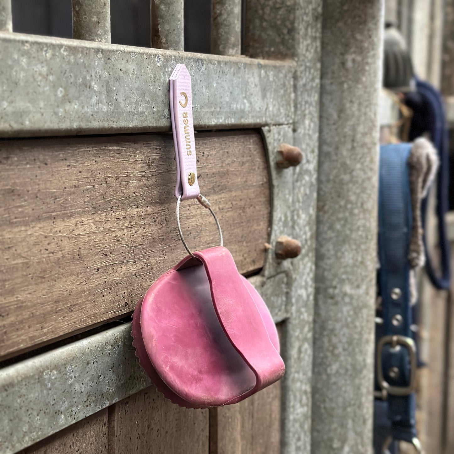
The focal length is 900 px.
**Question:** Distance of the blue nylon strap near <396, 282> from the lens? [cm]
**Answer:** 107.3cm.

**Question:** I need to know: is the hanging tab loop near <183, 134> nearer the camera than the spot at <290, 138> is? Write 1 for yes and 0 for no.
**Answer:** 1

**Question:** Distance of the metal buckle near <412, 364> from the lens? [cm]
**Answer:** 107.1cm.

